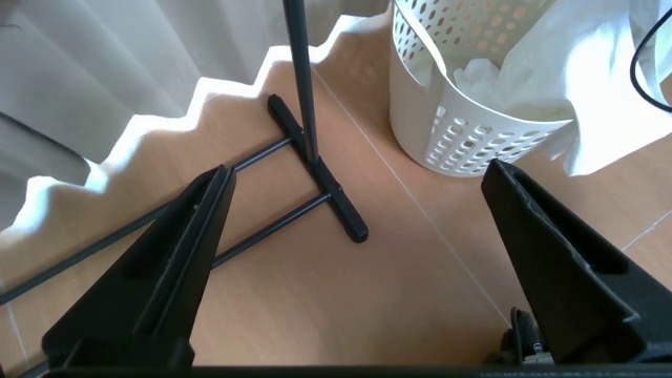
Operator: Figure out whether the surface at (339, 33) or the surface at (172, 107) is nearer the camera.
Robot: The surface at (172, 107)
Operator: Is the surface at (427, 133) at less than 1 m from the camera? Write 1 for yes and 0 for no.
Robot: 1
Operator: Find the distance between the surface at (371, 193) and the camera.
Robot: 0.788 m
